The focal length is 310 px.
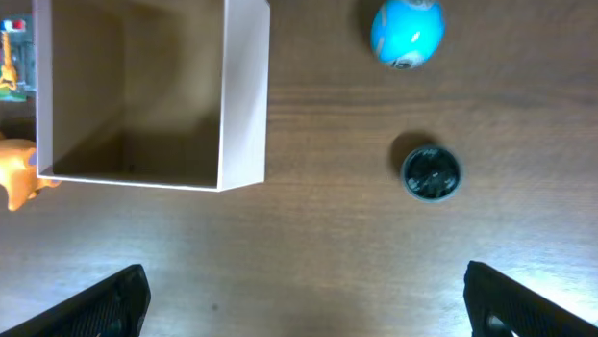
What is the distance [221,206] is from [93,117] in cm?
16.9

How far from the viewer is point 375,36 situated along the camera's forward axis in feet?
0.886

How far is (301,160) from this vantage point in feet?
1.087

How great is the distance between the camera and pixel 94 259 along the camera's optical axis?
15.73 inches

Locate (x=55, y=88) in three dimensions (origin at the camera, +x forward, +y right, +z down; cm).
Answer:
(29.5, -23.4, -7.7)

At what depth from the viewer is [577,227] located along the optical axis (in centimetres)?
27.7

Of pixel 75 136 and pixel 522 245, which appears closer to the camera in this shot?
pixel 522 245

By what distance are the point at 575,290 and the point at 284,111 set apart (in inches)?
12.58

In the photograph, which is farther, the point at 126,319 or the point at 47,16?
the point at 47,16

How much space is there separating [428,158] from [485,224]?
0.285ft

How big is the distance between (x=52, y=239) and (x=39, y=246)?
0.024 m

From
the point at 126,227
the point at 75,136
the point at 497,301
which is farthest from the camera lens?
the point at 126,227

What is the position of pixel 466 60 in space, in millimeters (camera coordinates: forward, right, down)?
(291, 158, -102)

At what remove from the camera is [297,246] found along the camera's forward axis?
0.337 m

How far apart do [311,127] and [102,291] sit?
0.269 metres

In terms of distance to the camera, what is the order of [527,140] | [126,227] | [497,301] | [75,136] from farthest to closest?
[126,227]
[75,136]
[527,140]
[497,301]

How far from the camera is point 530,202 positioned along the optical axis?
284mm

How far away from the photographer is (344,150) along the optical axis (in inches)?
12.62

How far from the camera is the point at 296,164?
33.3cm

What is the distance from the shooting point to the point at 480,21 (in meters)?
0.287

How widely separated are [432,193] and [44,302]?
0.514 metres

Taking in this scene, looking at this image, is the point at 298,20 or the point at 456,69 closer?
the point at 456,69

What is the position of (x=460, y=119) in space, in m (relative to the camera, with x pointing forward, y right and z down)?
(0.294, 0.154, -0.046)
